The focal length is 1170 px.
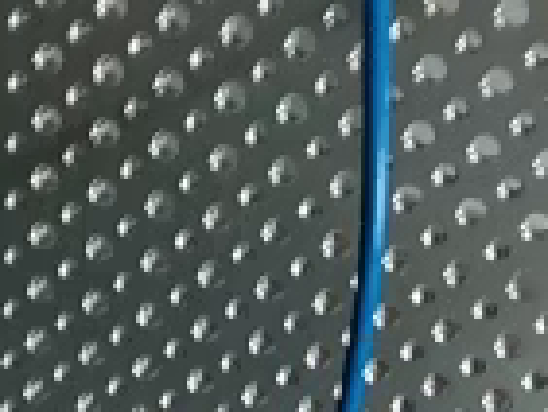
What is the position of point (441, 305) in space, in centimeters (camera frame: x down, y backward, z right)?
(3.1, -36.6, 5.3)

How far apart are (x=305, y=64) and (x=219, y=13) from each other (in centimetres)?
3.0

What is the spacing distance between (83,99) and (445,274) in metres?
0.127

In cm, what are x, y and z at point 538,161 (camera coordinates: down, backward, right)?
(-1.3, -34.6, 7.8)

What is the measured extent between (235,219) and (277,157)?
26 mm

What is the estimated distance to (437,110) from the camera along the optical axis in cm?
35.0

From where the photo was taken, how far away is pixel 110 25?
373 millimetres

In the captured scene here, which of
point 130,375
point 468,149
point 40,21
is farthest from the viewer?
point 130,375

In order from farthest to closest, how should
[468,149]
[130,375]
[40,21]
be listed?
[130,375], [40,21], [468,149]

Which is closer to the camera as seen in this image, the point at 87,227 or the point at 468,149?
the point at 468,149

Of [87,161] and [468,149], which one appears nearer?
[468,149]

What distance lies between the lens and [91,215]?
393 mm

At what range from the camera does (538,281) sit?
35.4cm

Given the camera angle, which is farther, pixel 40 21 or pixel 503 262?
pixel 40 21

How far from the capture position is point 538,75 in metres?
0.338

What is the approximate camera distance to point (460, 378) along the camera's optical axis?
37.1 cm

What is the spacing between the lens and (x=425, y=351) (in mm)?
372

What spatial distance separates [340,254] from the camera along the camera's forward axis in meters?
0.372

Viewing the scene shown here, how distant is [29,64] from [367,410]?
0.155 m

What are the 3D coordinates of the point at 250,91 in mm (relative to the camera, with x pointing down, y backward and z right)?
(-35, -365, -7)

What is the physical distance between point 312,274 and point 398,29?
0.082m

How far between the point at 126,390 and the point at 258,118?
0.111 metres

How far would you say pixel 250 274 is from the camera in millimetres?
382
